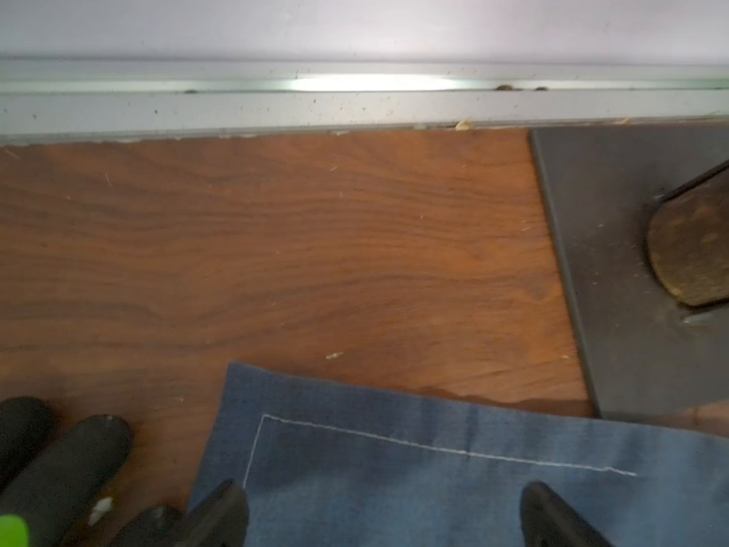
- Compute the depth of the surface at 491,112 in camera coordinates. [cm]
- about 18.9 cm
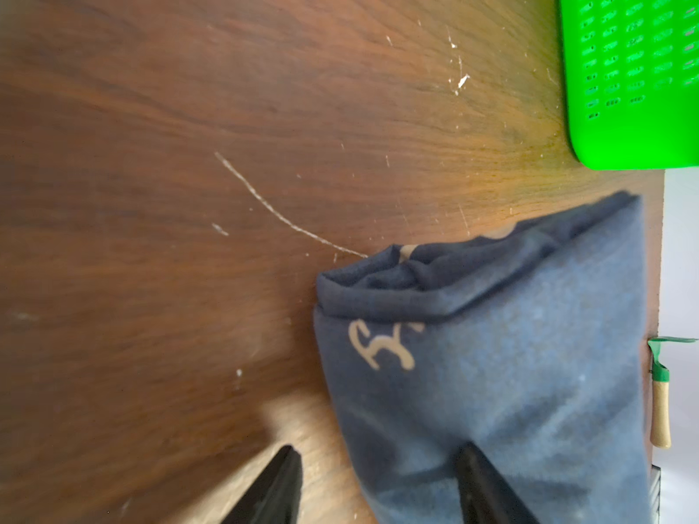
- Compute the depth of the surface at 147,162 in camera coordinates. [cm]
- about 8.2 cm
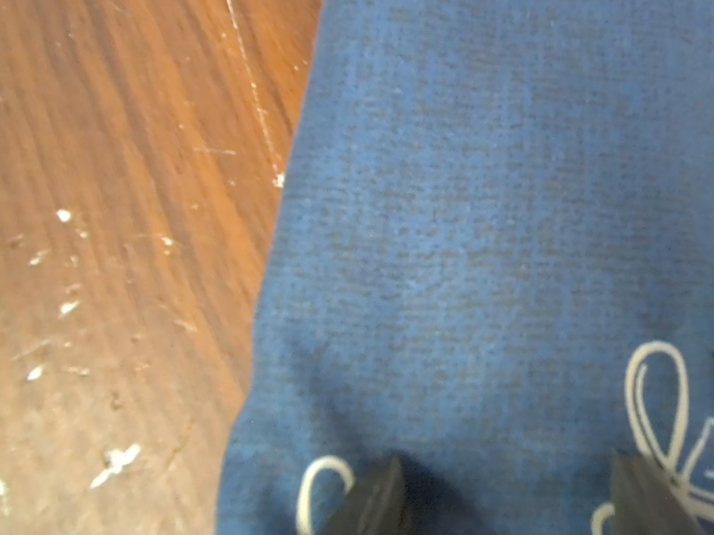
- Compute the depth of the surface at 452,439 in camera coordinates. [cm]
- about 9.5 cm
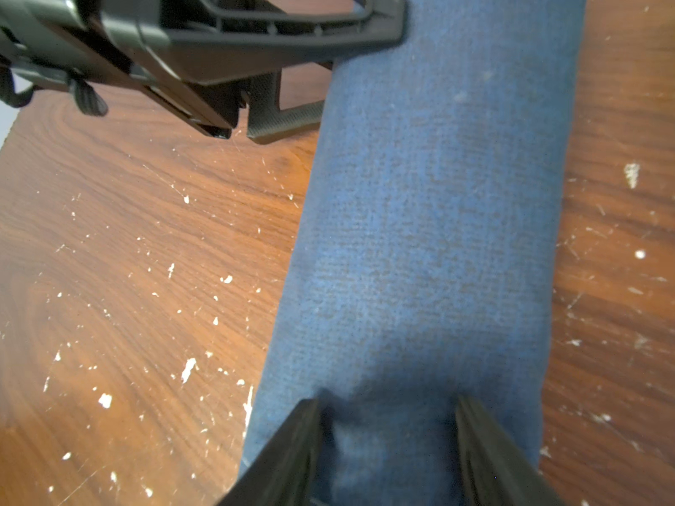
- Compute the depth of the cloth located at 431,219 in camera coordinates. [cm]
- about 9.3 cm
